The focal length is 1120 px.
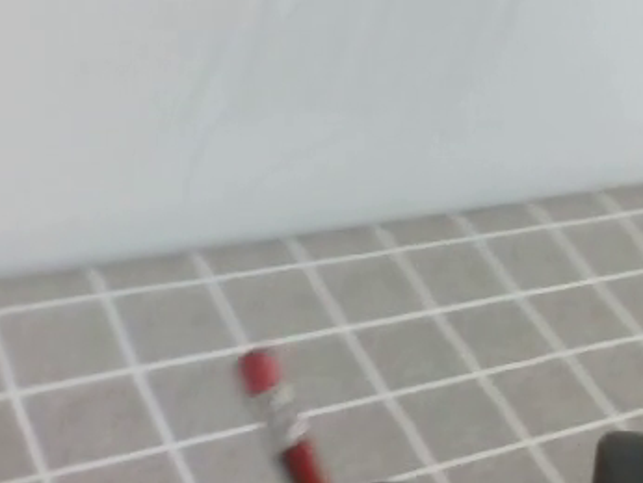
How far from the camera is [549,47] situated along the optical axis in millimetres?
523

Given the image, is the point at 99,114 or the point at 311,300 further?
the point at 311,300

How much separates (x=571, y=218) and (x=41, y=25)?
12.39 inches

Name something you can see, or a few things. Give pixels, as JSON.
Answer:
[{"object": "red cap", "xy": [261, 372]}]

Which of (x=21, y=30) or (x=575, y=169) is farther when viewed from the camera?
(x=575, y=169)

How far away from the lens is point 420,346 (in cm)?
49.3

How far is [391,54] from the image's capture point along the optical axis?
0.479 metres

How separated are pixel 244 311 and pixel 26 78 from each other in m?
0.140

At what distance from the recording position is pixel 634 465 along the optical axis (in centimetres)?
10.3

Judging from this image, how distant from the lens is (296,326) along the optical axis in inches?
19.08

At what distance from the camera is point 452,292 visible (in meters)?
0.527

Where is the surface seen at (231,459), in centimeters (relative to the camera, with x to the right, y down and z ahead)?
(-3.4, 8.3, 42.1)

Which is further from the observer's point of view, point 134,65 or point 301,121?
point 301,121

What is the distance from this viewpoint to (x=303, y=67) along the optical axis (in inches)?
18.14

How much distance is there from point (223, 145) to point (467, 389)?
14.6cm

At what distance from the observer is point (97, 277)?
1.572 feet

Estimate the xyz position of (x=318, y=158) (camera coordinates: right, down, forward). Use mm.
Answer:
(-1, -37, 502)

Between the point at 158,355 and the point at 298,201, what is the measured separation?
10.5 cm
